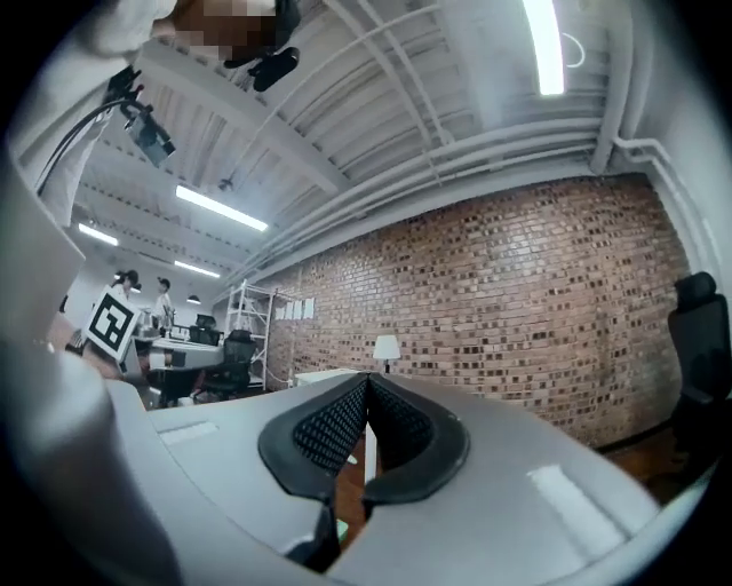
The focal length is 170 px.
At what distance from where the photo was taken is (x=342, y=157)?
1.662 m

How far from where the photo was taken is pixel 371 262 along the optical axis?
1.964 metres

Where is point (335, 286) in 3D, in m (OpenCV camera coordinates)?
(-0.448, -0.046, 2.199)

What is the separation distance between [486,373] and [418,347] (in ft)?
1.962

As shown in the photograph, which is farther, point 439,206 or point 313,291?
point 313,291

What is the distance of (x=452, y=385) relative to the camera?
3.918ft

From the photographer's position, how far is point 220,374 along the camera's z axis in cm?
169.1

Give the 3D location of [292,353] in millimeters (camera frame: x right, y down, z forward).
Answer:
(-1200, 969, 2423)

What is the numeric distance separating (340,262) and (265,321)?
7.068ft

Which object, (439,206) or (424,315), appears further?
(439,206)

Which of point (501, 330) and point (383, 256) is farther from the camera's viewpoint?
point (383, 256)

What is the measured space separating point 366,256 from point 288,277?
5.780 ft

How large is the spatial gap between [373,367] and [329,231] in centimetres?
203.5

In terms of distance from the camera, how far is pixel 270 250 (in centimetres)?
290.6

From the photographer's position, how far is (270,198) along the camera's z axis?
2161 mm

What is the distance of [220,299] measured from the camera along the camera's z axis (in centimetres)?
461.0

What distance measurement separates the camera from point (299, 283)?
2730 mm

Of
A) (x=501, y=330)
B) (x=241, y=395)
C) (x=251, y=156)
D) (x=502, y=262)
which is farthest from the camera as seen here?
(x=241, y=395)

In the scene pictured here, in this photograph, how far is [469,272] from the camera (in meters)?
1.332

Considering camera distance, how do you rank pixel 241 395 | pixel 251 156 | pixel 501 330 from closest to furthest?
pixel 501 330
pixel 251 156
pixel 241 395

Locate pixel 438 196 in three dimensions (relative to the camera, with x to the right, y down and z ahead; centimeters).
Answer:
(73.7, -101.2, 164.2)

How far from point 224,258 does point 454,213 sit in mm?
4728

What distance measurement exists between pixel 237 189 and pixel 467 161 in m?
2.861
